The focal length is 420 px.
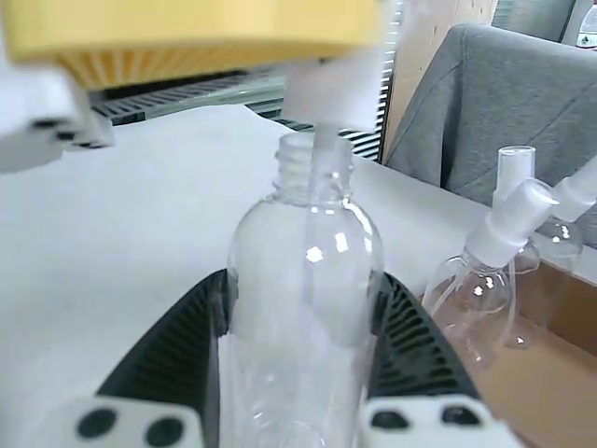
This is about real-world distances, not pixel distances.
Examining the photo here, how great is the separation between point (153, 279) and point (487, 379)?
0.27 m

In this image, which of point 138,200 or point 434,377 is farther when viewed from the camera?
point 138,200

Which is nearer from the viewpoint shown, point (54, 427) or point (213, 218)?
point (54, 427)

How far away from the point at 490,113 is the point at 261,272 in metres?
0.42

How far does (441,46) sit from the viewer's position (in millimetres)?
479

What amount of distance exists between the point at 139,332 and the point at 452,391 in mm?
268

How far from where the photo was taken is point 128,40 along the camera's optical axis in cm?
6.0

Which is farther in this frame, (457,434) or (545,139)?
(545,139)

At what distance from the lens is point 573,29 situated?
1692 mm

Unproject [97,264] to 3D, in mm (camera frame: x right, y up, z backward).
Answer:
(-179, -34, -361)

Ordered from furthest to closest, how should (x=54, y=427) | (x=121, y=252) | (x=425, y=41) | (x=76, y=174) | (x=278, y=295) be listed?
(x=425, y=41)
(x=76, y=174)
(x=121, y=252)
(x=278, y=295)
(x=54, y=427)

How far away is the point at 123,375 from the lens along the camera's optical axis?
8.4cm

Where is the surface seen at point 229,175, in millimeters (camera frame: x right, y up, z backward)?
(-96, 62, -525)

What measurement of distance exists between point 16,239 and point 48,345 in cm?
14.7

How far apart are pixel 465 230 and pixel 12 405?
16.50 inches

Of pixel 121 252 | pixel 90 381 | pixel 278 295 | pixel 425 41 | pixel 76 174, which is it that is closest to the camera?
pixel 278 295

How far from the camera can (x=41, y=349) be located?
0.28m

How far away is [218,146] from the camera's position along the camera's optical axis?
60.3cm

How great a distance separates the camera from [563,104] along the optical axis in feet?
1.29

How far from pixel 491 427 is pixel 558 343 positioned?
0.30 metres

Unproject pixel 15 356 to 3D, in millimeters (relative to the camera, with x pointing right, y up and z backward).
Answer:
(-191, -86, -275)

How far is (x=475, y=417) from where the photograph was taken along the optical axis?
0.245 ft

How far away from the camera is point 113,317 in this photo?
0.31 m
